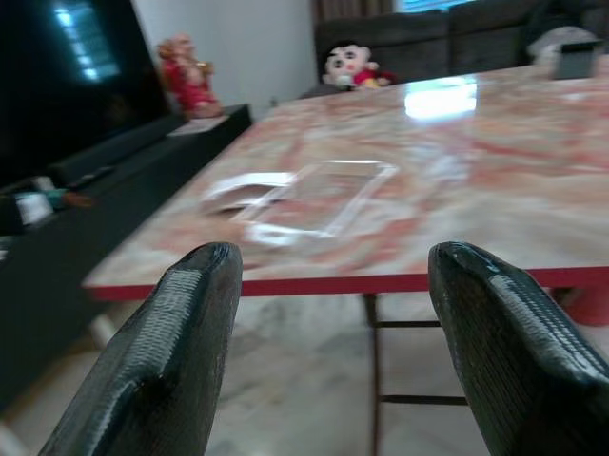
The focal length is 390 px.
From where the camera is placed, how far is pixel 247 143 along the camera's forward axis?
756 millimetres

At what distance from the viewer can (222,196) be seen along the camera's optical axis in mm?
465

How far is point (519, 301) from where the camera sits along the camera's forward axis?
0.214ft

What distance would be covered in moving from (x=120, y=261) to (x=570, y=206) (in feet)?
1.464

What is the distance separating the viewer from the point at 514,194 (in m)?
0.380

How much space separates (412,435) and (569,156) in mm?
740

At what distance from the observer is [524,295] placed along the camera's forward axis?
0.066 meters

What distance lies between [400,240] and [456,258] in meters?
0.264

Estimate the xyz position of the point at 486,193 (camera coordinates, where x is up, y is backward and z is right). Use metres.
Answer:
(0.030, -0.392, 0.185)

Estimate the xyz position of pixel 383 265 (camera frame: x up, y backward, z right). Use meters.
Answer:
(-0.035, -0.315, 0.064)

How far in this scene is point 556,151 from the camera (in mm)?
456

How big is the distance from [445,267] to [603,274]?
253 mm

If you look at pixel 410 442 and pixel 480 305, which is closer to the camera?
pixel 480 305

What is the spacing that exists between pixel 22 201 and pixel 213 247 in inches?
45.95

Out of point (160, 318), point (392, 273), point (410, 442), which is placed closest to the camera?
point (160, 318)

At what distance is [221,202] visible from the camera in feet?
1.527

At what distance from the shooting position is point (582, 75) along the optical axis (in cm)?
79.7

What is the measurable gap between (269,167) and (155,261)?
0.261 m

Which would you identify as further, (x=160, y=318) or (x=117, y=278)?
(x=117, y=278)

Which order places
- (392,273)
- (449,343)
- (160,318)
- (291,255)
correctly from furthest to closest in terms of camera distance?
(291,255) > (392,273) > (449,343) > (160,318)

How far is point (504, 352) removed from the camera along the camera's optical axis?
0.065m

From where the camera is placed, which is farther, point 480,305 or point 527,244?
point 527,244

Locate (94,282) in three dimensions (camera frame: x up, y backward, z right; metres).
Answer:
(-0.060, -0.381, -0.210)
